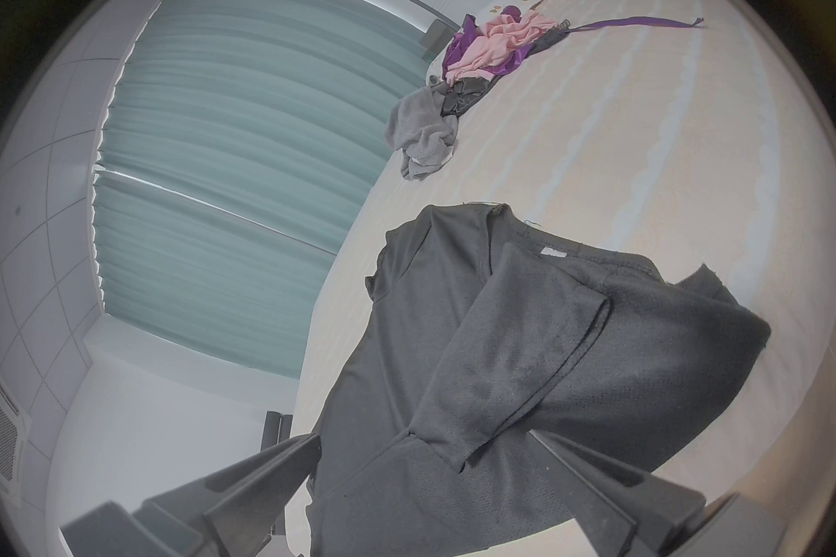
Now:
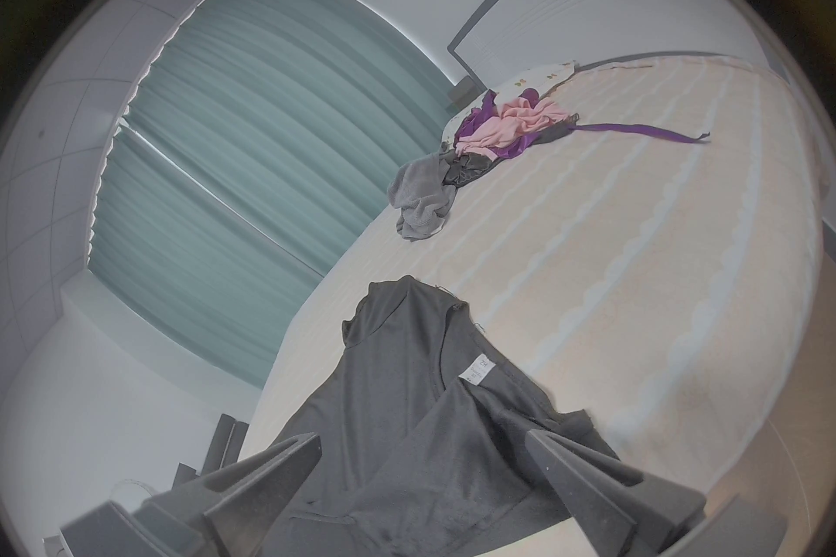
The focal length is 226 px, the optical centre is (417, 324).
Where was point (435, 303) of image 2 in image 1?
[468, 217]
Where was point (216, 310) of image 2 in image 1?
[240, 313]
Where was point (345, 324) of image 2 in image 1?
[368, 280]
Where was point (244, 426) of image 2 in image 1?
[289, 417]
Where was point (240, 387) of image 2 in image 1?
[280, 382]
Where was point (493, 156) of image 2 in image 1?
[489, 76]
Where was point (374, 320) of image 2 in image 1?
[399, 264]
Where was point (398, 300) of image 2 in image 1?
[422, 234]
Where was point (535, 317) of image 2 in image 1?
[598, 192]
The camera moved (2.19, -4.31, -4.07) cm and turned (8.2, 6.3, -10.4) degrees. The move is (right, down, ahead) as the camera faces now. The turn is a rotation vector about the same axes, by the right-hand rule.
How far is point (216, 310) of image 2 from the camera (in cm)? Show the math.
Same point in image 1: (240, 313)
Lens distortion: too large to triangulate
Depth ≈ 167.3 cm
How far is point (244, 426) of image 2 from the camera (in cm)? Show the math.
Same point in image 1: (289, 417)
Lens distortion: too large to triangulate
Depth ≈ 180.6 cm
